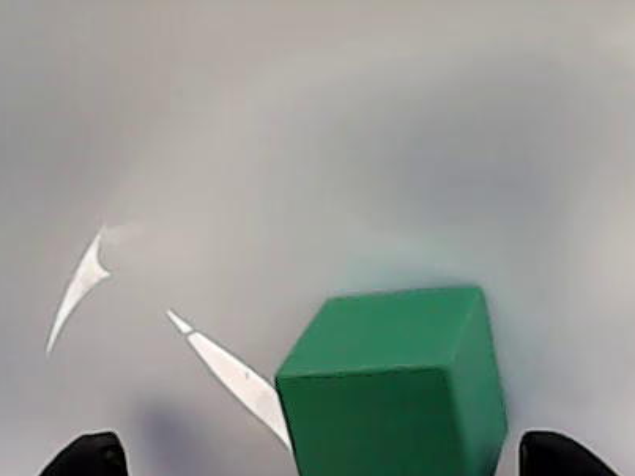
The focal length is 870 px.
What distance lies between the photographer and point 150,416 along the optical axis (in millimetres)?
134

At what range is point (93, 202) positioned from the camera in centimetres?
12.2

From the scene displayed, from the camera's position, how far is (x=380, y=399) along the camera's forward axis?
3.71 inches

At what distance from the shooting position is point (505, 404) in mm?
108

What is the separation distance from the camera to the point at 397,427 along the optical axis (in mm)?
95
